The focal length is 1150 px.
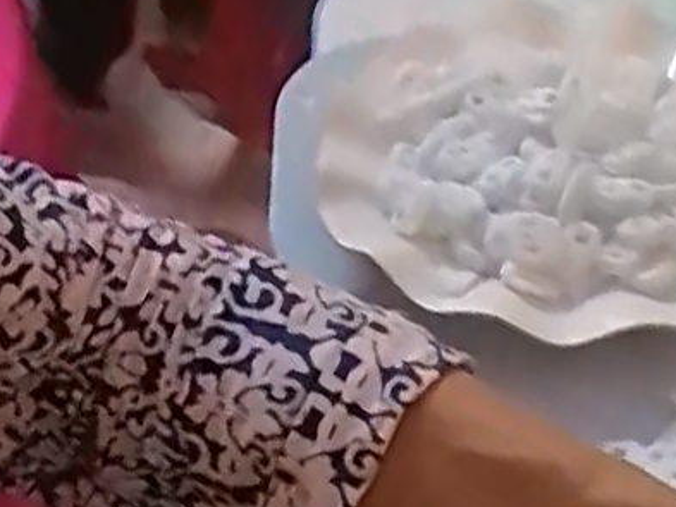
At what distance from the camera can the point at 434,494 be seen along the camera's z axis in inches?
12.25

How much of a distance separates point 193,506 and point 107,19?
3.836 ft

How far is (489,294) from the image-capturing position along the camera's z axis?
0.389m

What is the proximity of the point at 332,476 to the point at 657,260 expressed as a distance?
0.151m

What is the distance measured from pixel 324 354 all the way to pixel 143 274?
0.065 metres

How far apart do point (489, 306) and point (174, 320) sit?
10.7cm

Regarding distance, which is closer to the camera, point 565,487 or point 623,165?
point 565,487

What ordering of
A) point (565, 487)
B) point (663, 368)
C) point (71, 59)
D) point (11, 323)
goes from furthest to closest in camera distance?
1. point (71, 59)
2. point (663, 368)
3. point (11, 323)
4. point (565, 487)

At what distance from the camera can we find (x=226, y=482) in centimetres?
34.0

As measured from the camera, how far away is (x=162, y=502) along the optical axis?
38.0cm

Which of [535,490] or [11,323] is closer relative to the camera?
[535,490]

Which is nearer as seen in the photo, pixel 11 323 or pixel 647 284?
pixel 11 323

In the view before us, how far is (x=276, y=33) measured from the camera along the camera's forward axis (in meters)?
1.662

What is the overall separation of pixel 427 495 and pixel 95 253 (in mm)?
124

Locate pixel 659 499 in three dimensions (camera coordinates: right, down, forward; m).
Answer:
(0.081, 0.062, 0.284)

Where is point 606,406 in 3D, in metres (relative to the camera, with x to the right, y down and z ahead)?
(0.090, 0.051, 0.382)

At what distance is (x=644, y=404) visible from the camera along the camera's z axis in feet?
1.243

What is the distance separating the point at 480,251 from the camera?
40.2 cm

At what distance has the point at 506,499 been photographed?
29.8cm

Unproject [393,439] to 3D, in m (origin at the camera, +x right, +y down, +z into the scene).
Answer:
(0.015, 0.051, 0.317)

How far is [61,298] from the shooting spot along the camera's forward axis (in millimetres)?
339

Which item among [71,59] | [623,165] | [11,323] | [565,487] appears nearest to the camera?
[565,487]

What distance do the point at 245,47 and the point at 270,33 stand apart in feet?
0.185
